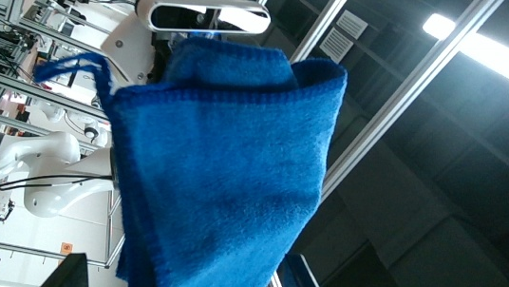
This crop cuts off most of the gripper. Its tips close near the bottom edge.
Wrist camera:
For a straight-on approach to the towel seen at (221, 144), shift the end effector 1.6cm to the right and 5.9cm up.
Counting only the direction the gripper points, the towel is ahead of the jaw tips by 1.1cm.
